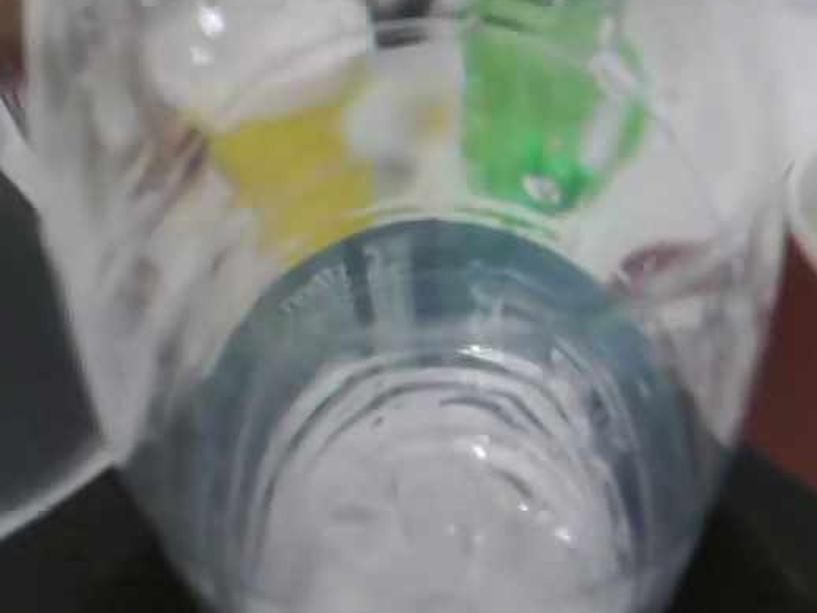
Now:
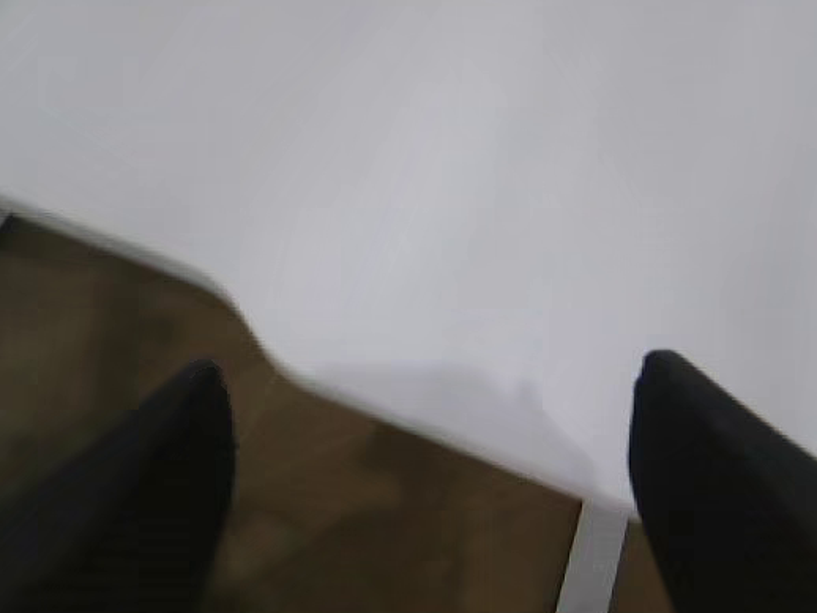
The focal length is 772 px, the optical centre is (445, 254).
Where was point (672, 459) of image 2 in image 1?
on the gripper
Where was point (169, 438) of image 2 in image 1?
on the gripper
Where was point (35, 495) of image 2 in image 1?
on the gripper
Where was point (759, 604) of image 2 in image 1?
on the gripper
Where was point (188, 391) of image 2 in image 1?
on the gripper
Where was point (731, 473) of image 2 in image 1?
on the gripper
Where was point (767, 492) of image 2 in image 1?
on the gripper
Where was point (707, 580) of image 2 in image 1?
on the gripper
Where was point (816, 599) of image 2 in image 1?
on the gripper
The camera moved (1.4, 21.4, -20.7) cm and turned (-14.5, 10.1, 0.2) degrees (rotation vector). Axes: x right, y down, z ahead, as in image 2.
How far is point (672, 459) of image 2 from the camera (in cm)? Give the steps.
Match in image 1: it moves with the camera, so can't triangulate
Estimated depth ≈ 10.4 cm
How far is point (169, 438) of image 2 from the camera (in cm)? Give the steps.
Match in image 1: it moves with the camera, so can't triangulate
Estimated depth ≈ 9.4 cm
